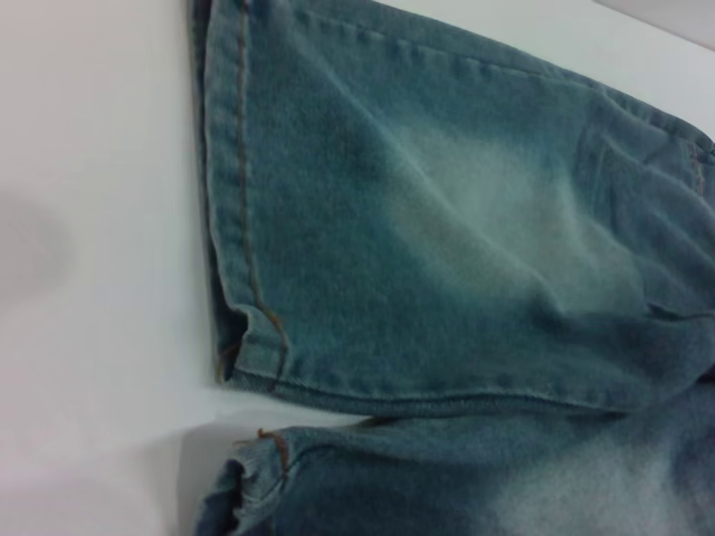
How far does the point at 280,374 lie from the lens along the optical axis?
22.5cm

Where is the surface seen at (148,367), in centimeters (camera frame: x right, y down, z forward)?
(-6.1, 3.0, 20.8)

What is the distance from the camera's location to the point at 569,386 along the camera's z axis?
271mm

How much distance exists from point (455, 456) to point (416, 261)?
0.091 meters

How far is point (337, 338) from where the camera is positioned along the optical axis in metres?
0.251

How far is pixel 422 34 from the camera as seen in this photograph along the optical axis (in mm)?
357

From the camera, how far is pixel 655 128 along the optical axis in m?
0.461

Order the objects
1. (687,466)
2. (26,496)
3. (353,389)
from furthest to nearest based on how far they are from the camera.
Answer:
1. (687,466)
2. (353,389)
3. (26,496)

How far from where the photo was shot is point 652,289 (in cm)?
38.5

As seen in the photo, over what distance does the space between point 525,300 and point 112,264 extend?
0.607 ft

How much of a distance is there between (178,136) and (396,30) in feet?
0.486

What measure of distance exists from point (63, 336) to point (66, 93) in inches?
3.36

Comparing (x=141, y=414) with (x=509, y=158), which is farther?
(x=509, y=158)

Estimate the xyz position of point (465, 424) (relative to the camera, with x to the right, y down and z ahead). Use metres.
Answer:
(0.041, 0.054, 0.240)

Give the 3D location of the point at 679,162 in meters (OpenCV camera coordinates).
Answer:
(0.226, -0.074, 0.471)

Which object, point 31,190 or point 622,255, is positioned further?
point 622,255

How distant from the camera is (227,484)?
18.4 cm

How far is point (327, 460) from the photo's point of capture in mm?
222

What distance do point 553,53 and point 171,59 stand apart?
0.927ft

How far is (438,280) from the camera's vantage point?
0.292 m

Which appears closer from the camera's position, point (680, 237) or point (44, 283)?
point (44, 283)

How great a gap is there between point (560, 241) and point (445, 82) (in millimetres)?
102

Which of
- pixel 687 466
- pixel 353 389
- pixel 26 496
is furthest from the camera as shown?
pixel 687 466
